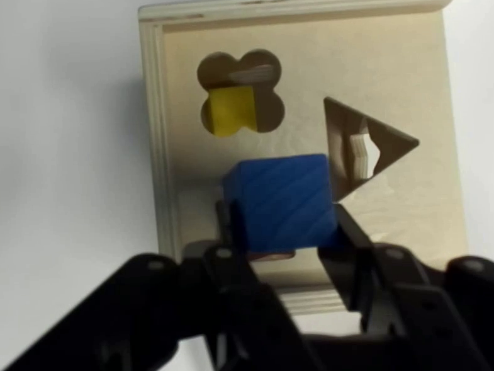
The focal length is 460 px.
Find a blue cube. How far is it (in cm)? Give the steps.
Pixel: (288, 200)
Edges: (232, 209), (332, 200)
Apparent size = √((332 - 232)² + (209 - 200)²) = 100 px
Real size ≈ 3.3 cm
Depth = focal length · real size / apparent size = 460 · 3.3 / 100 = 15.2 cm
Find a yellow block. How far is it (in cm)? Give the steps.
Pixel: (232, 110)
Edges: (230, 87), (234, 132)
Apparent size = √((234 - 230)² + (132 - 87)²) = 45 px
Real size ≈ 2.1 cm
Depth = focal length · real size / apparent size = 460 · 2.1 / 45 = 21.5 cm
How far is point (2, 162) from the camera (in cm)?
33.5
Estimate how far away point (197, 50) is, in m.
0.207
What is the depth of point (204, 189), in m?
0.205
